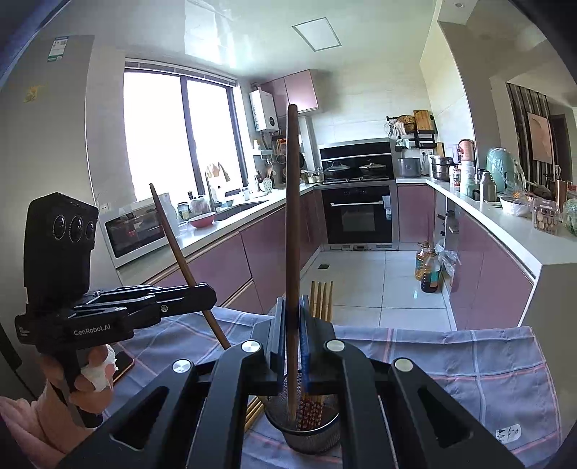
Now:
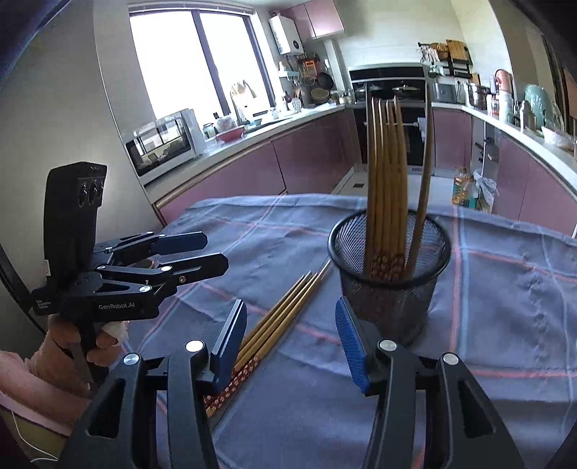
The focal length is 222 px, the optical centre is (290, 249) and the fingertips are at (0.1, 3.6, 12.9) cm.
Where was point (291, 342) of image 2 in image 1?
[248, 445]
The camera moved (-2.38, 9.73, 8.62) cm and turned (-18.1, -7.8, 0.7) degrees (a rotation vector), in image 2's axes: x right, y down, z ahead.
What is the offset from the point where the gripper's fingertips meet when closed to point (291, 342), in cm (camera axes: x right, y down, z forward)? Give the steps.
In image 1: (248, 445)
Lens distortion: too large to triangulate
Depth ≈ 20.4 cm
Right of the camera ≈ 0.1 cm
Down from the camera ≈ 9.1 cm
Offset = (right, down, depth) - fingertips = (0.1, 9.1, 20.4) - (0.1, 3.6, 12.9) = (0.0, 5.5, 7.5) cm
Is that point where the fingertips would close? no
